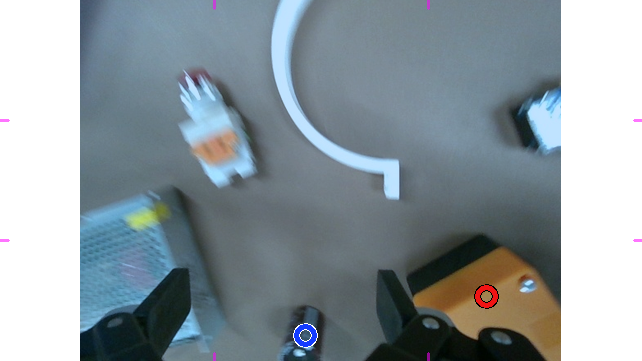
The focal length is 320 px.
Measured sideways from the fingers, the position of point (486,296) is 12.2 centimeters right.
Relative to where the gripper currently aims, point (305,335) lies 1.2 centimeters right and 6.7 centimeters down.
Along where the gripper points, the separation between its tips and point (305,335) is 6.2 centimeters.
